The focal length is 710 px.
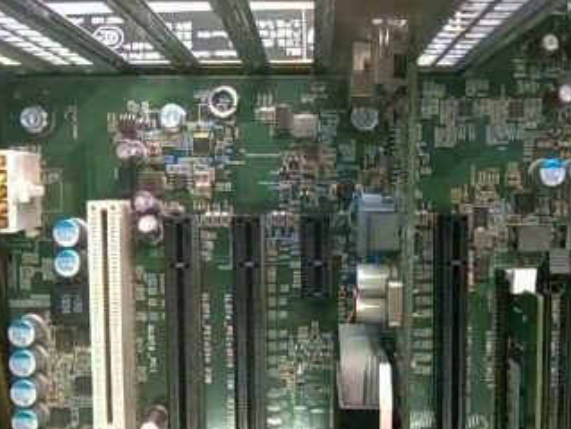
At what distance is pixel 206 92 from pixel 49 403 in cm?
10.7

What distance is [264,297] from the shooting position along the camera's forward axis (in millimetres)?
218

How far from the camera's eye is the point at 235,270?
0.713ft

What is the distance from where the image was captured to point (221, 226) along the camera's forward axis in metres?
0.218

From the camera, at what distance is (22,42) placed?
6.91 inches

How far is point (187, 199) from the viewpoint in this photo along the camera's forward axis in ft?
0.715

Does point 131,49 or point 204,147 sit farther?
point 204,147

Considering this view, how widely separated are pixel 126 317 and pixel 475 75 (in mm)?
128

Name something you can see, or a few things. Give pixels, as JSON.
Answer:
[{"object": "gpu", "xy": [385, 388]}]

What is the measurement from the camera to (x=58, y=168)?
0.219 meters

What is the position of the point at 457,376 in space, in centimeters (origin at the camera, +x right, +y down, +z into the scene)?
(5.4, 5.1, 21.5)

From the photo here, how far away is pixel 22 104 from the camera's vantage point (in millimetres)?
219

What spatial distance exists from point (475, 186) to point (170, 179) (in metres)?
0.093

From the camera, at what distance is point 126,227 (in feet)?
0.693

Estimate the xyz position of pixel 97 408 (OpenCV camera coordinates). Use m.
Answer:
(-0.055, 0.057, 0.210)

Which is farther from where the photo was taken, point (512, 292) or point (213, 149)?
point (213, 149)

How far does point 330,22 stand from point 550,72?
9.1cm
